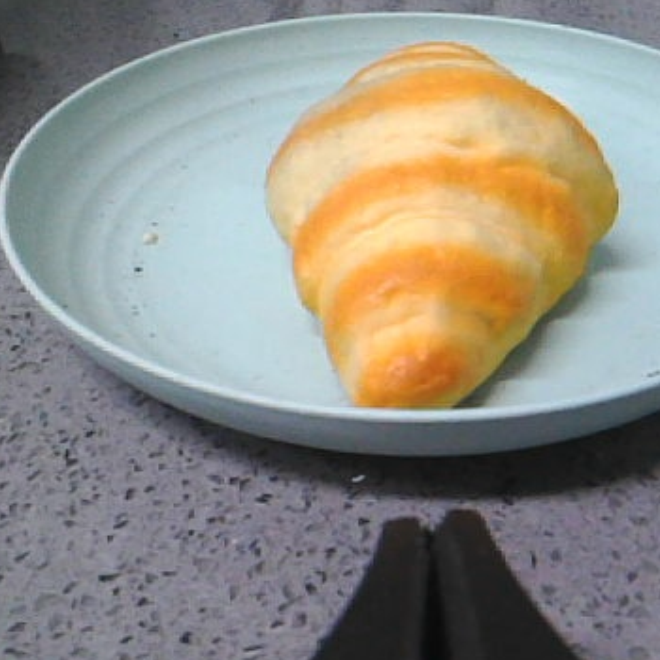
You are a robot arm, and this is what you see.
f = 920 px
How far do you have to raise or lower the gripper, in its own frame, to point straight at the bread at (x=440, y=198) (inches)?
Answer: Go 1.2 inches up.
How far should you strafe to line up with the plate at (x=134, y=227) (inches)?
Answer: Something like 3.2 inches left.
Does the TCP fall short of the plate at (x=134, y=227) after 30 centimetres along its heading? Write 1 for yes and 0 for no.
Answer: 0
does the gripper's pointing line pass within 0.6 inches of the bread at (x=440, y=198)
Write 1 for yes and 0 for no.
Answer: 0
